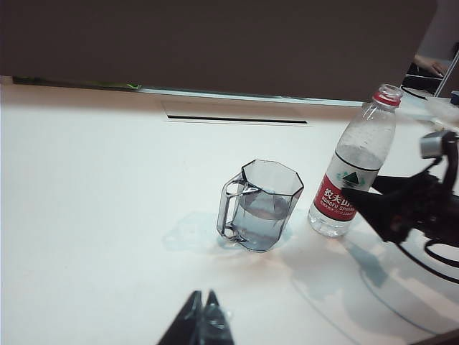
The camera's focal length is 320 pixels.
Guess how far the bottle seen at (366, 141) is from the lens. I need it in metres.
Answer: 0.412 m
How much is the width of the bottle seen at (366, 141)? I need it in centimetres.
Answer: 6.0 cm
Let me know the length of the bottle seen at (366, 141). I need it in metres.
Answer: 0.229 m
